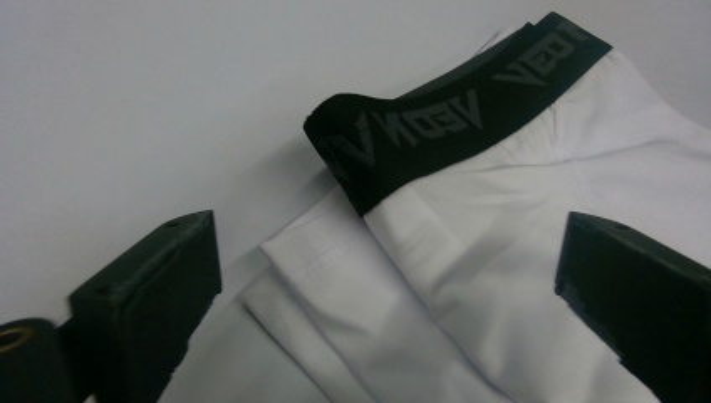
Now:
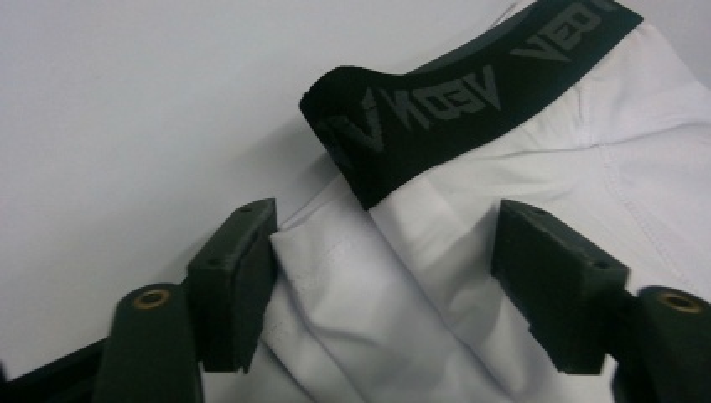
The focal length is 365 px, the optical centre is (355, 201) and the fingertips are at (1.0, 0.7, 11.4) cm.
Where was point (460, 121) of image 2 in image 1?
[444, 139]
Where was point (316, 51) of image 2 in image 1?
[318, 77]
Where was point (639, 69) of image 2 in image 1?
[609, 92]
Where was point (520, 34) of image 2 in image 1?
[502, 61]
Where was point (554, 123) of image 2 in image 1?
[531, 140]
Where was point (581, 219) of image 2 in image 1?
[554, 226]
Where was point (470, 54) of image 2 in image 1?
[456, 79]
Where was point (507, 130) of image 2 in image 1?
[487, 146]
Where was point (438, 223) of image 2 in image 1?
[424, 227]
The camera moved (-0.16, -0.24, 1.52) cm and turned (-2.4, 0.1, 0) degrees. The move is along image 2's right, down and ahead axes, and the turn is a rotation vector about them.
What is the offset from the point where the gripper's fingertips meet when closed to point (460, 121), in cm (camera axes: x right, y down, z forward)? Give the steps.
Same point in image 1: (444, 139)
Lens distortion: small
Corrected for the turn = (444, 139) rotated by (2.4, -0.1, 0) degrees = (444, 123)
Parallax in x = 444 - 460 = -16 px
Pixels from centre = 444 - 355 = 89 px
Depth = (focal length · move right - pixels from centre · move ahead) / parallax = (365 · (-0.16) - 89 · 1.52) / (-16) = (-58.4 - 135.28) / (-16) = -193.68 / (-16) = 12.1 cm
Right of the camera = (x - centre x) · depth / focal length = (460 - 355) · 12.1 / 365 = 3.5 cm
Down from the camera = (y - centre y) · depth / focal length = (121 - 201) · 12.1 / 365 = -2.7 cm
Offset = (right, down, depth) - fingertips = (3.5, -2.7, 12.1) - (1.0, 0.7, 11.4) = (2.5, -3.4, 0.7) cm
Between the fingers? no
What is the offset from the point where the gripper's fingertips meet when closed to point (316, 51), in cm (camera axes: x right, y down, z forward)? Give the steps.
Same point in image 1: (318, 77)
Lens distortion: small
Corrected for the turn = (318, 77) rotated by (2.4, -0.1, 0) degrees = (317, 60)
Parallax in y = 60 - 51 = 9 px, too small to triangulate
Estimated depth ≈ 15.3 cm
Right of the camera = (x - centre x) · depth / focal length = (316 - 355) · 15.3 / 365 = -1.6 cm
Down from the camera = (y - centre y) · depth / focal length = (51 - 201) · 15.3 / 365 = -6.3 cm
Offset = (right, down, depth) - fingertips = (-1.6, -6.3, 15.3) - (1.0, 0.7, 11.4) = (-2.6, -7.0, 3.9) cm
Between the fingers? no
